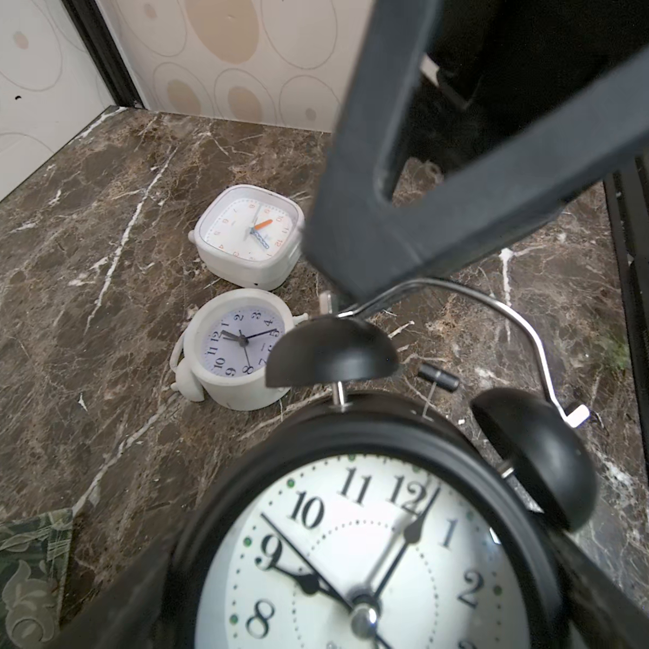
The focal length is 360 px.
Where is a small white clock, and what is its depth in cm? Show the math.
Pixel: (245, 235)
Edge pixels: (204, 213), (297, 259)
Apparent size = sqrt((297 - 204)**2 + (259 - 213)**2) = 104 px
Actual size ~ 9.8 cm
Distance = focal length * actual size / apparent size = 360 * 9.8 / 104 = 33.9 cm
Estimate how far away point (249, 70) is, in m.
0.538
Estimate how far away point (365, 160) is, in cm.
5.8
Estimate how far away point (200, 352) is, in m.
0.286
